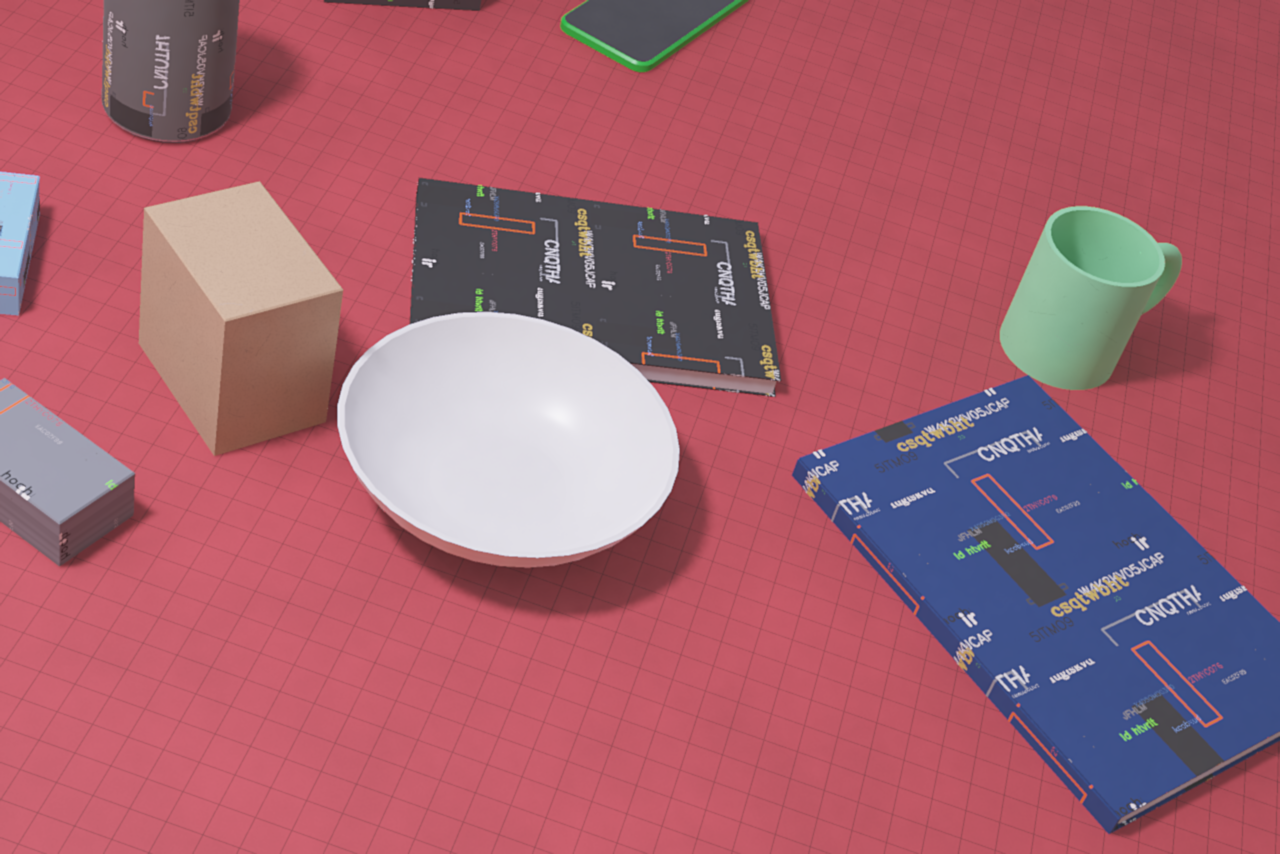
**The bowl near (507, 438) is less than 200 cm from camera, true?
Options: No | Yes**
Yes

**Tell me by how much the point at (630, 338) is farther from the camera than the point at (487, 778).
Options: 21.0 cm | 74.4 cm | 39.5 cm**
21.0 cm

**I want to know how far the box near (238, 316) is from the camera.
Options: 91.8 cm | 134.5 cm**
91.8 cm

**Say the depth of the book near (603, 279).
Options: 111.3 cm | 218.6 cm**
111.3 cm

